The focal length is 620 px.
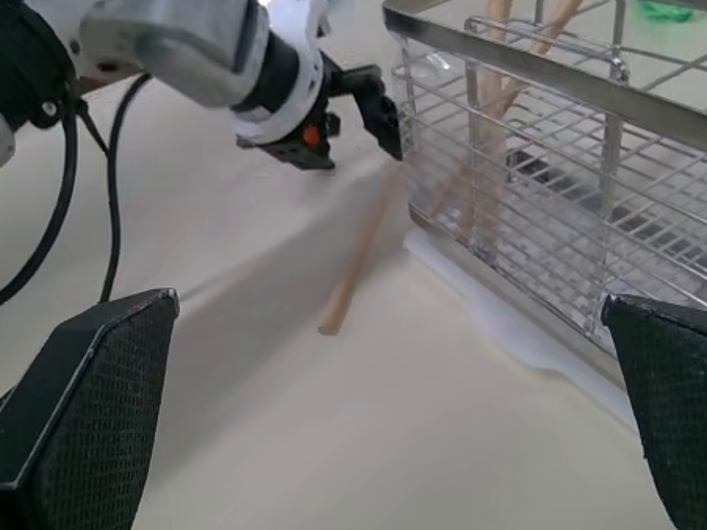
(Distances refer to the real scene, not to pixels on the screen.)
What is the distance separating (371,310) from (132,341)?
0.859 feet

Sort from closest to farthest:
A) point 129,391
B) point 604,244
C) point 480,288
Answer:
point 129,391 → point 604,244 → point 480,288

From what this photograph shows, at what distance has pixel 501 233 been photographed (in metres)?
0.31

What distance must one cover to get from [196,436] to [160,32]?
0.19 m

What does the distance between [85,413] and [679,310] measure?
8.0 centimetres

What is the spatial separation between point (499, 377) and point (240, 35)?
0.21 metres

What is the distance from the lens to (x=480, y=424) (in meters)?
0.27

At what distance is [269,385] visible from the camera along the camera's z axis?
1.002 feet

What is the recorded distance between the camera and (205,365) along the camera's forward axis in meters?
0.32

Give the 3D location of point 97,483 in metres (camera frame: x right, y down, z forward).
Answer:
(-0.029, 0.025, 0.067)

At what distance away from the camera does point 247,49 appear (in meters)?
0.30

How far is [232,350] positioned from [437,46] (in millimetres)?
181

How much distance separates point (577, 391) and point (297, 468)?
5.00 inches

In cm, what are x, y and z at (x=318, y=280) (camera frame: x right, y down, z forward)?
(-2.1, 0.9, 36.2)

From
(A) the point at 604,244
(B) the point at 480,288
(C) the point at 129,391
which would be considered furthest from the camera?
(B) the point at 480,288

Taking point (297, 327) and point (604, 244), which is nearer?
point (604, 244)

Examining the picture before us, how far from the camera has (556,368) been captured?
28.5 centimetres

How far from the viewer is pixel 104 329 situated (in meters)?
0.08

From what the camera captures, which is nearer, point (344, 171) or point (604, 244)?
point (604, 244)

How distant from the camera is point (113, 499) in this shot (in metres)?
0.07

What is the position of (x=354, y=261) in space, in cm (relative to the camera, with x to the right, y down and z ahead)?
(0.0, -0.2, 37.1)

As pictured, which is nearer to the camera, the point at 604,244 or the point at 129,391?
the point at 129,391

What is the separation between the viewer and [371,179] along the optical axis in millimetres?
437
